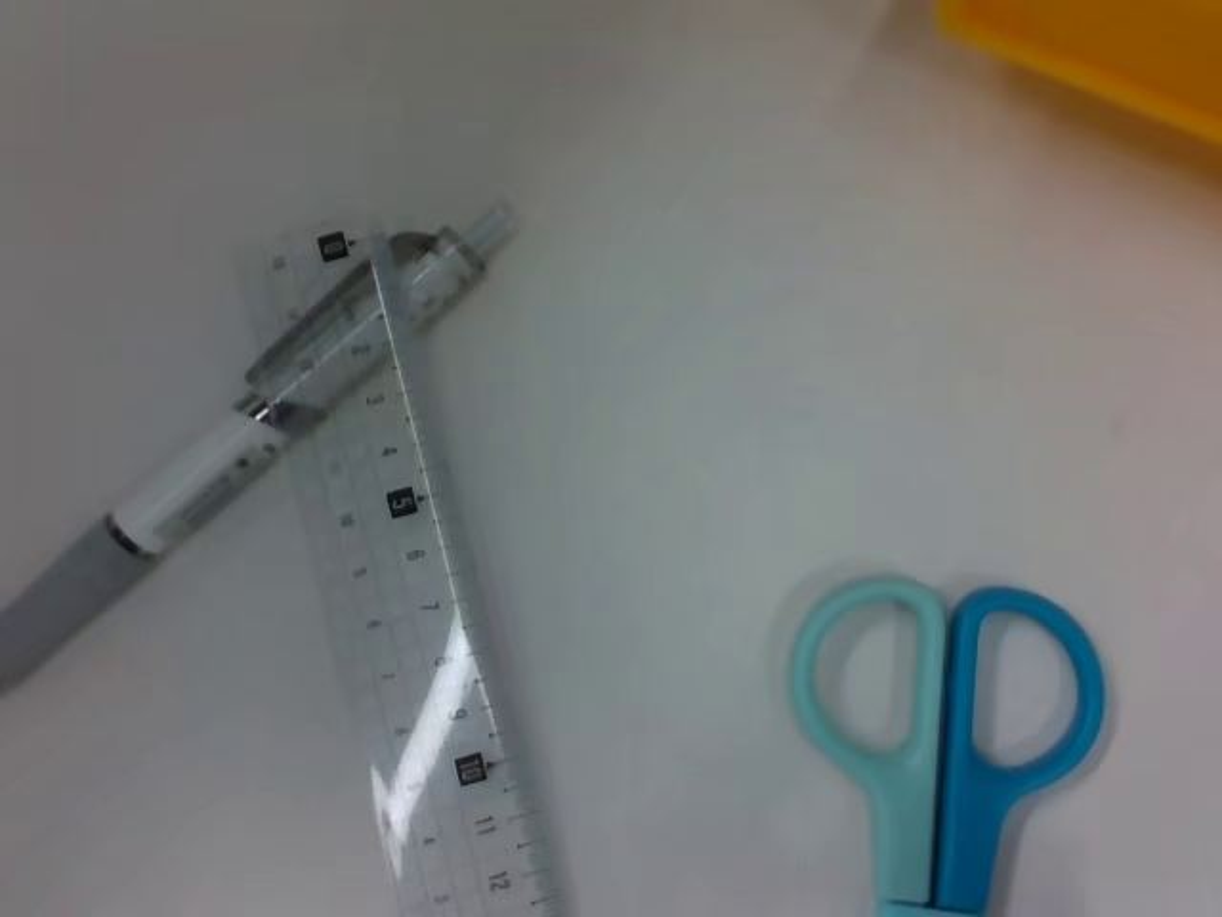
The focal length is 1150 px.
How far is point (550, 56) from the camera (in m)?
0.23
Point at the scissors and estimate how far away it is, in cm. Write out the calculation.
Pixel: (940, 797)
Edge pixels: (818, 747), (1091, 747)
Size in pixels = 1091 - 818 = 273 px
Real size ≈ 4.5 cm
Depth = focal length · real size / size in pixels = 1150 · 4.5 / 273 = 19.0 cm
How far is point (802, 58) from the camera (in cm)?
22.5
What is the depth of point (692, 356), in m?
0.22
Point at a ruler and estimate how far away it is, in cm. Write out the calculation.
Pixel: (455, 801)
Edge pixels: (324, 597), (471, 562)
Size in pixels = √((471 - 324)² + (597 - 562)²) = 151 px
Real size ≈ 2.9 cm
Depth = focal length · real size / size in pixels = 1150 · 2.9 / 151 = 22.1 cm
